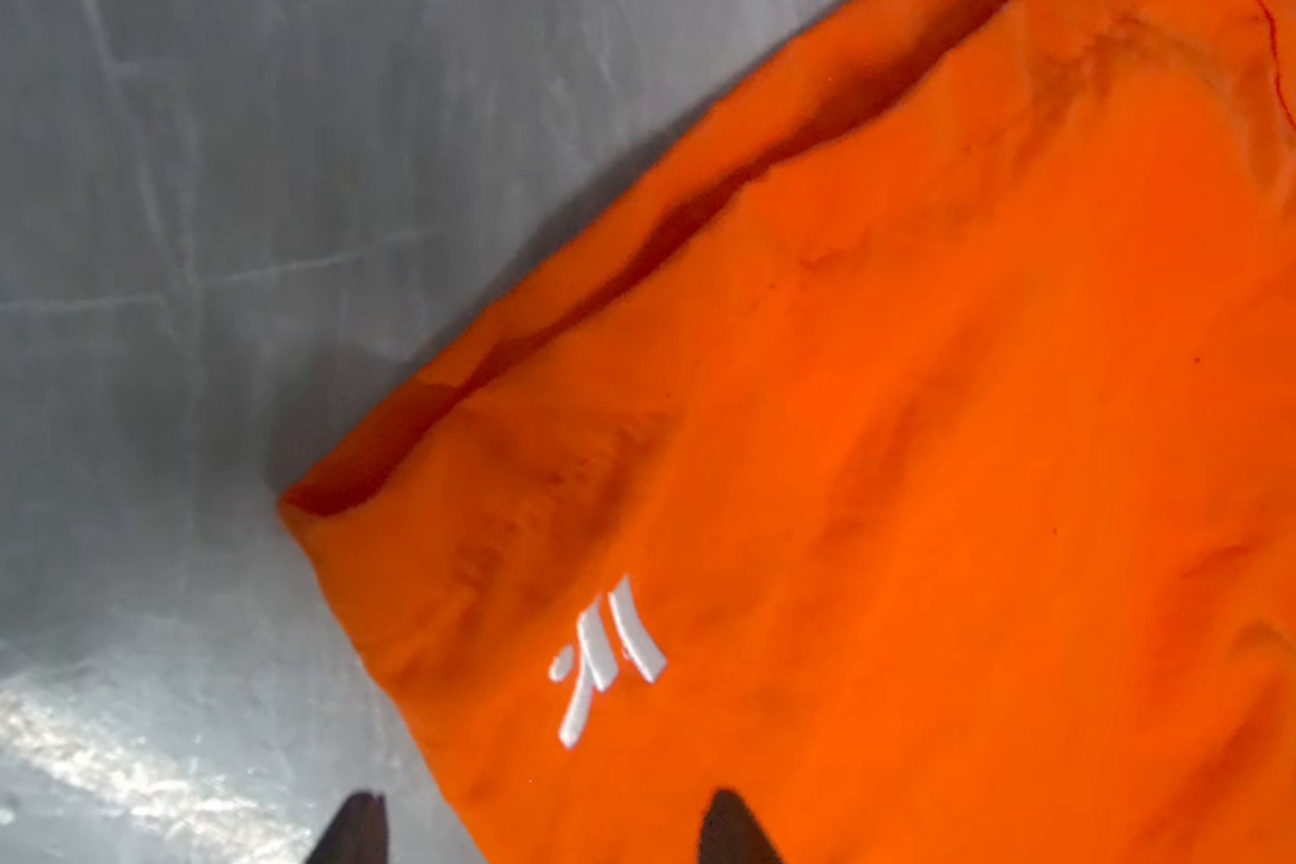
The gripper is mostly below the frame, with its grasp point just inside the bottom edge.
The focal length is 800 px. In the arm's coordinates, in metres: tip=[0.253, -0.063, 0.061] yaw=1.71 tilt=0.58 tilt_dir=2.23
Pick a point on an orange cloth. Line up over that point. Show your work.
Orange cloth: at (924, 401)
Going straight down, the gripper lands at: (411, 667)
Error right in the image ≈ 0.121 m
Error up in the image ≈ 0.028 m
Image right, in the arm's axes = (cos(yaw), sin(yaw)) = (cos(1.71), sin(1.71)) = (-0.139, 0.990)
Image up, in the arm's axes = (-sin(yaw), cos(yaw)) = (-0.990, -0.139)
Move = error right · image right + error up · image up = 0.121 · (-0.139, 0.990) + 0.028 · (-0.990, -0.139) = (-0.045, 0.116) m
New position = tip + move = (0.253, -0.063) + (-0.045, 0.116) = (0.208, 0.053) m
Length of the move = √((-0.045)² + 0.116²) = 0.124 m
Lined up before the move (within 0.02 m)? 0.124 ≥ 0.02, so no
